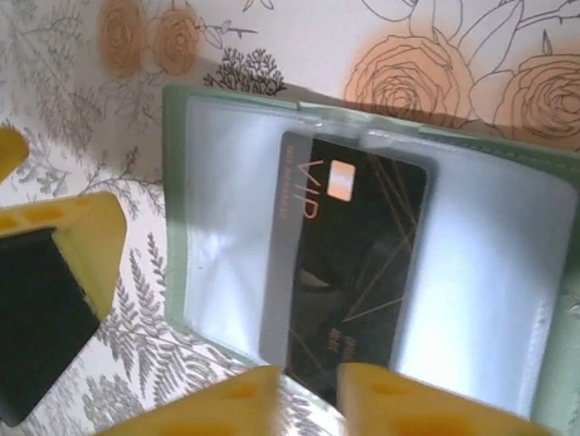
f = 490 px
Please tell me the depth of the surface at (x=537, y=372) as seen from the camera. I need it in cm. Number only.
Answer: 12.7
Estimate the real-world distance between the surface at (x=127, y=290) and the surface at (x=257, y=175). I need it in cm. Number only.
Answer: 11.8
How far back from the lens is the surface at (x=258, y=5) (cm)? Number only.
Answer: 16.9
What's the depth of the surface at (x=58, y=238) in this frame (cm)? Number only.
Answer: 13.2
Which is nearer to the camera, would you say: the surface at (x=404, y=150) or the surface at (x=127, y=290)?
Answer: surface at (x=404, y=150)
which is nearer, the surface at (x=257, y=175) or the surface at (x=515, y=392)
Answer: surface at (x=515, y=392)
